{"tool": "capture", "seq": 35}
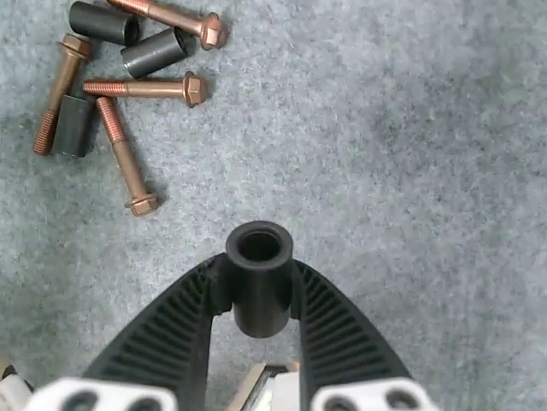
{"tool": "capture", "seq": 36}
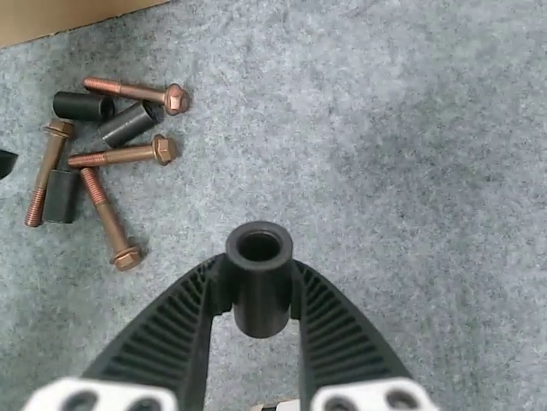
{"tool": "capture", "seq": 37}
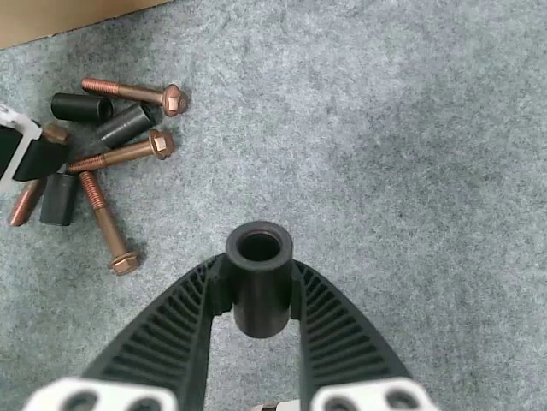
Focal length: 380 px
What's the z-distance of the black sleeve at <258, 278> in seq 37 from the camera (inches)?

4.3 in

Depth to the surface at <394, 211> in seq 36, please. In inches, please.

9.7 in

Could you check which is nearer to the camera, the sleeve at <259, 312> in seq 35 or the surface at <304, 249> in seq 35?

the sleeve at <259, 312> in seq 35

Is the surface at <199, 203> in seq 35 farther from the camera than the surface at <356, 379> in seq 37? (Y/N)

Y

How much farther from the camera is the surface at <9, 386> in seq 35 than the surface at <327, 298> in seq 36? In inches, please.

5.4 in

